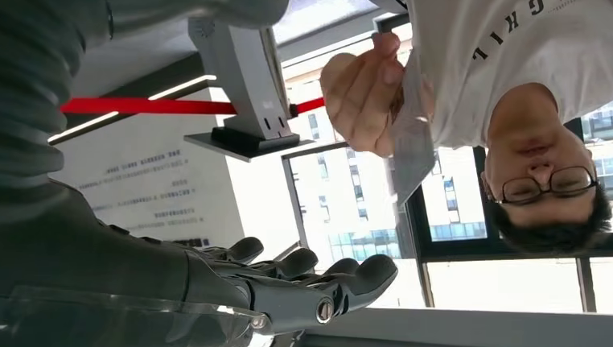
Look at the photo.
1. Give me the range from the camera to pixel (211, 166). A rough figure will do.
I'd say 3.53m.
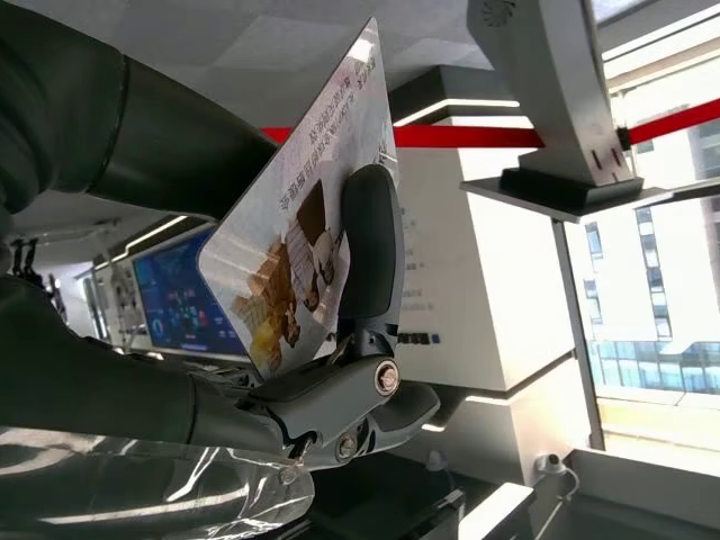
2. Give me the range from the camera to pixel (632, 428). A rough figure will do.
I'd say 4.07m.
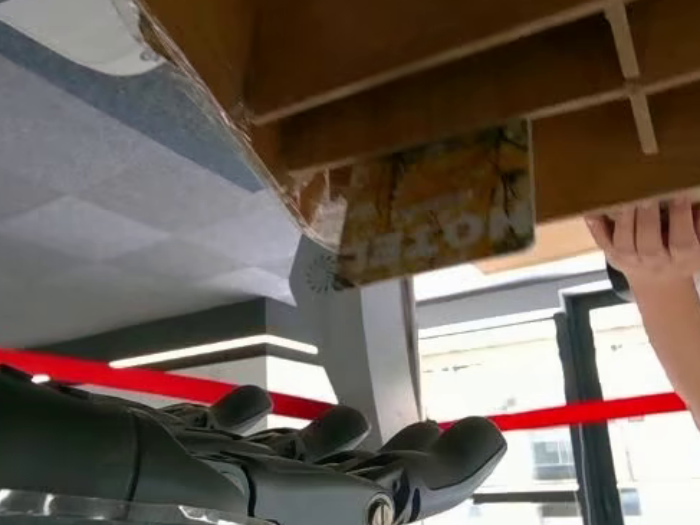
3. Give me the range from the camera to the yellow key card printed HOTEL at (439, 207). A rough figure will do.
I'd say 0.17m.
